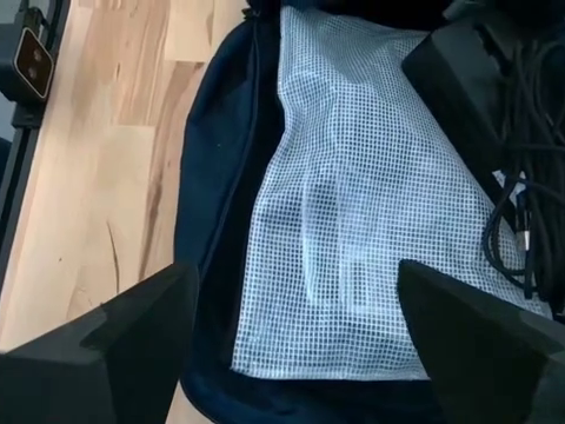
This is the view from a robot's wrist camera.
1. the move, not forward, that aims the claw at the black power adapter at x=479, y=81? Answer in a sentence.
Move the gripper 13.9 cm to the right and 4.8 cm up.
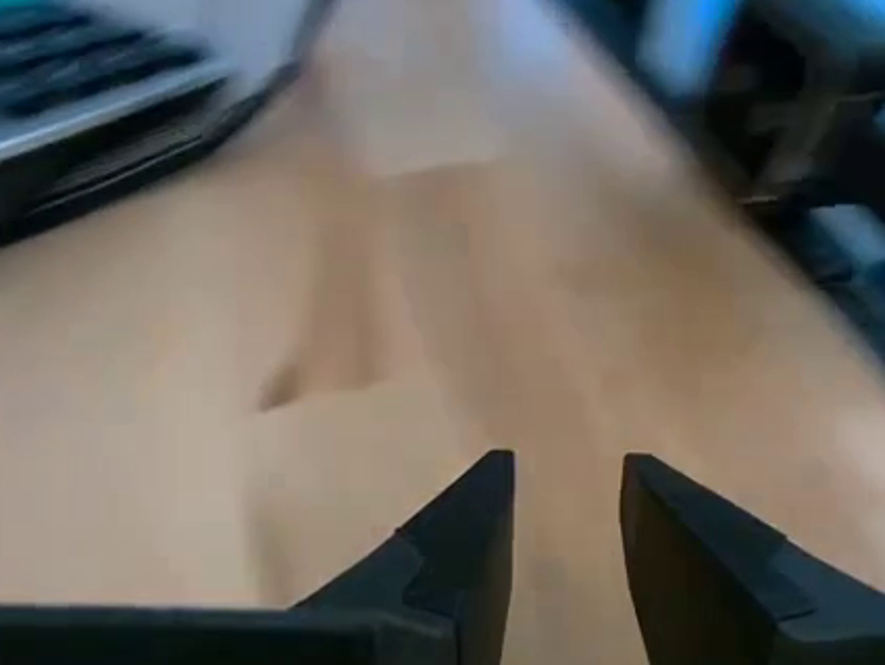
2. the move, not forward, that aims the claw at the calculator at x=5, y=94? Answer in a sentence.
Move the gripper 14.2 cm to the left and 6.4 cm up.
